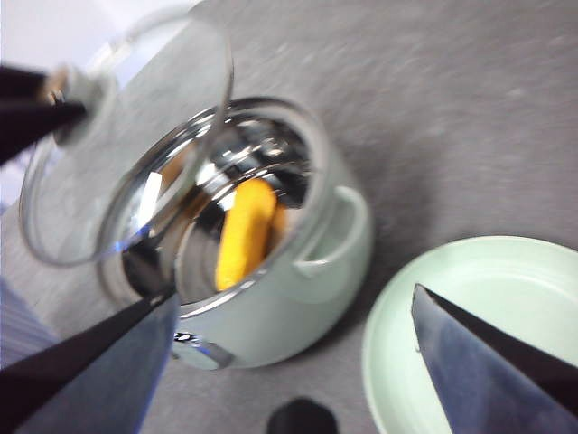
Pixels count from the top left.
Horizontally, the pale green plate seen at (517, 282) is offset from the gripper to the right.
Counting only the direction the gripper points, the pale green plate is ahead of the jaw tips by 6.7 inches.
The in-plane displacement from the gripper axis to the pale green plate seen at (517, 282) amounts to 7.0 inches right and 3.8 inches down.
